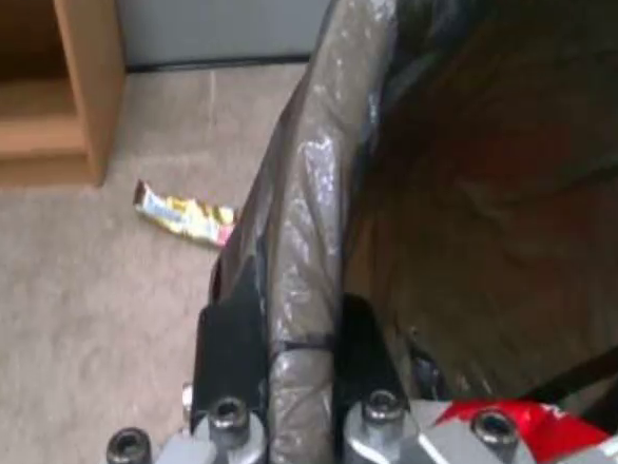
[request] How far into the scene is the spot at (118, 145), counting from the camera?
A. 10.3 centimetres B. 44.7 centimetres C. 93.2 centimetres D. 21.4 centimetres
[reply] C.
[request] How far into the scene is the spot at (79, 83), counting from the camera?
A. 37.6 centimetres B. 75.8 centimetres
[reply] B.
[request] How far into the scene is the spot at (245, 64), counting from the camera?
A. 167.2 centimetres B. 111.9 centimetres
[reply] B.
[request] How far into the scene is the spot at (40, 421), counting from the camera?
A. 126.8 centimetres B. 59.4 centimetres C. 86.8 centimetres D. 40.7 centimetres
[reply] B.
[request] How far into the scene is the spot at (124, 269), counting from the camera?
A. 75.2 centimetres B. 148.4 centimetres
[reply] A.
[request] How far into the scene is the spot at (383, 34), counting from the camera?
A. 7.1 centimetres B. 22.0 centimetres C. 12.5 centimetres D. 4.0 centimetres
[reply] C.
